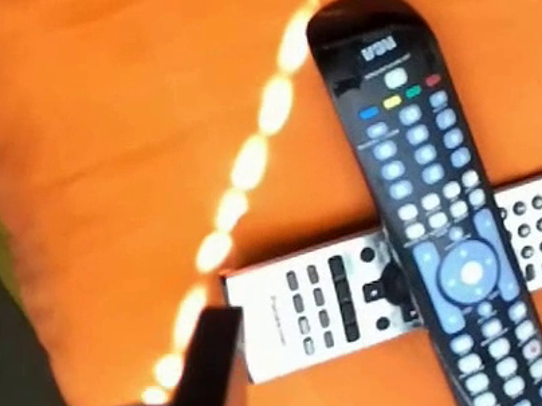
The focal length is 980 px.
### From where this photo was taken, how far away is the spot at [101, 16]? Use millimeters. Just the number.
394

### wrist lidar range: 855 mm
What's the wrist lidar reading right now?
855 mm

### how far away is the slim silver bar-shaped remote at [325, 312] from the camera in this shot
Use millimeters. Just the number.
410

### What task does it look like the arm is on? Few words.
likely picking up remotes

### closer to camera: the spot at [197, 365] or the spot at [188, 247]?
spot at [197, 365]

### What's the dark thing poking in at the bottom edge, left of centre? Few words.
probably a gripper finger

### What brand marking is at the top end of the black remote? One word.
RCA

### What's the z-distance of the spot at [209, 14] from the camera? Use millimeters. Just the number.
389

